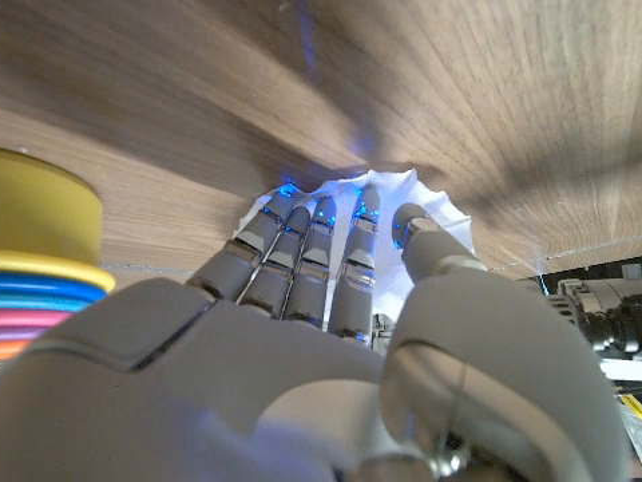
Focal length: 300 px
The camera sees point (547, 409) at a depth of 4.6 cm.
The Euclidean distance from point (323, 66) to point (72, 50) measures 7.5 cm.
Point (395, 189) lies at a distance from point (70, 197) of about 15.8 cm.
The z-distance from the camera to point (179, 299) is 6.7 cm.
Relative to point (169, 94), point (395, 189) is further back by 6.3 cm.
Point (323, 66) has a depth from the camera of 10.3 cm.
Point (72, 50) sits 9.2 cm from the camera.
